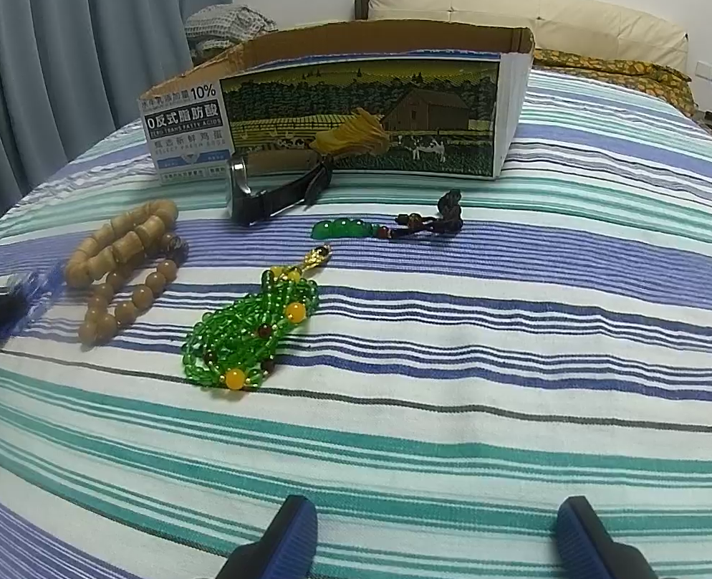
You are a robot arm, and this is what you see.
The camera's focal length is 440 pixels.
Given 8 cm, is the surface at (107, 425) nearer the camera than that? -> No
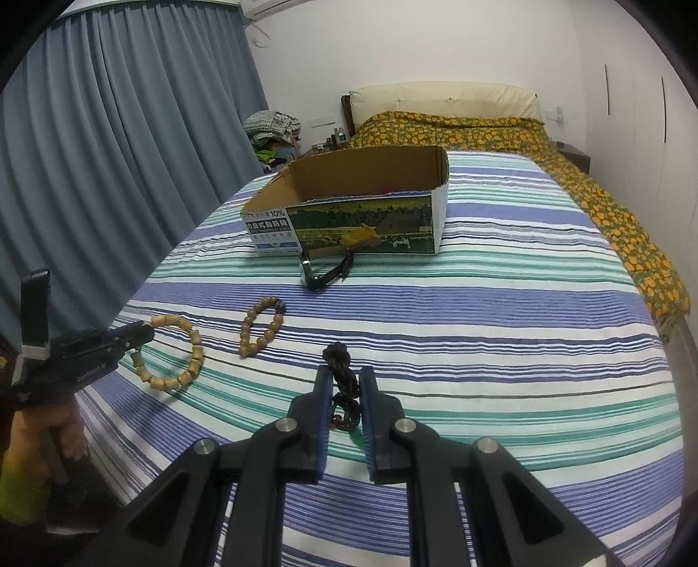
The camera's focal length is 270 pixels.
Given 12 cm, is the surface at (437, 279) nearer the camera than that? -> No
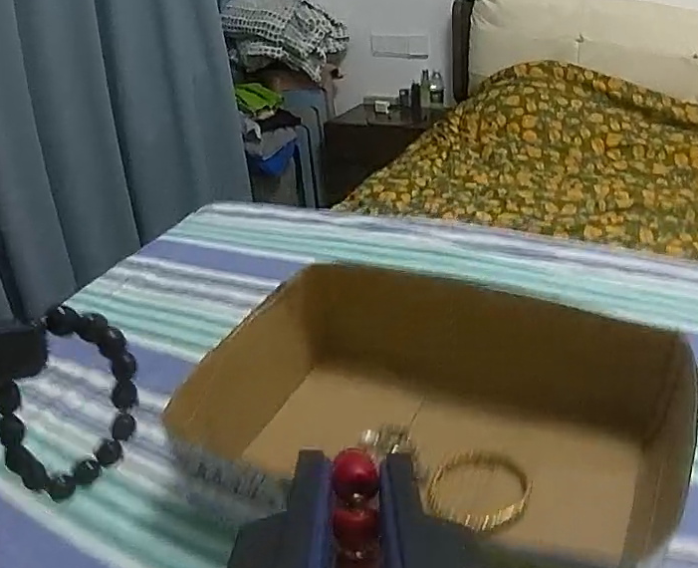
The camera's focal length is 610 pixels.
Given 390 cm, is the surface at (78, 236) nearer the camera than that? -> Yes
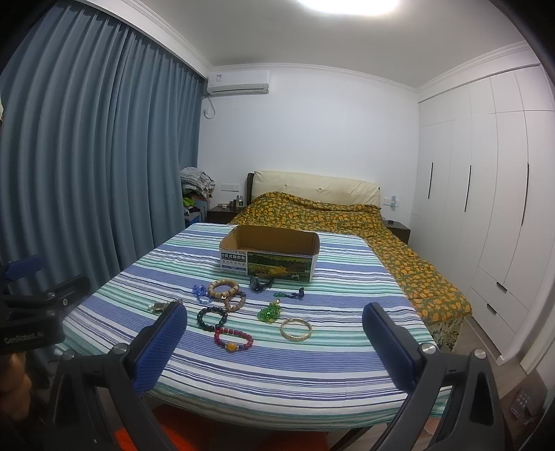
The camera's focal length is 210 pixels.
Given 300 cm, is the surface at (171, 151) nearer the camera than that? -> Yes
